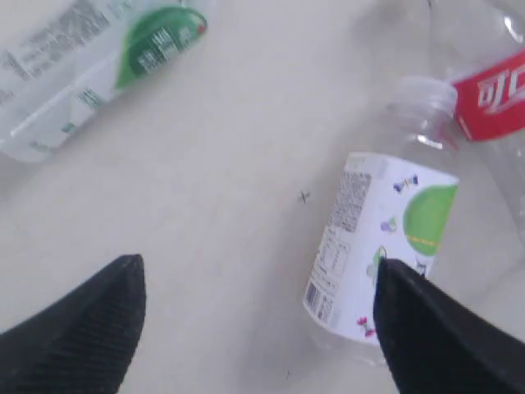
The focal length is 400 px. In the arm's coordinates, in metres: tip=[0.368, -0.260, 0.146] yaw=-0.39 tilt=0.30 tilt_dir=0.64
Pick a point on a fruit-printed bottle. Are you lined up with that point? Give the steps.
Fruit-printed bottle: at (385, 238)
Spot straight below the gripper: (226, 200)
Gap right in the image ~ 0.088 m
Gap up in the image ~ -0.014 m
Image right, in the arm's axes = (cos(yaw), sin(yaw)) = (cos(-0.39), sin(-0.39)) = (0.925, -0.380)
Image up, in the arm's axes = (-sin(yaw), cos(yaw)) = (0.380, 0.925)
Move = gap right * image right + gap up * image up = 0.088 * (0.925, -0.380) + (-0.014) * (0.380, 0.925) = (0.076, -0.046) m
New position = tip + move = (0.368, -0.260) + (0.076, -0.046) = (0.444, -0.306) m
Distance to move = sqrt(0.076**2 + (-0.046)**2) = 0.089 m
Lined up (within 0.02 m)? 0.089 >= 0.02, so no
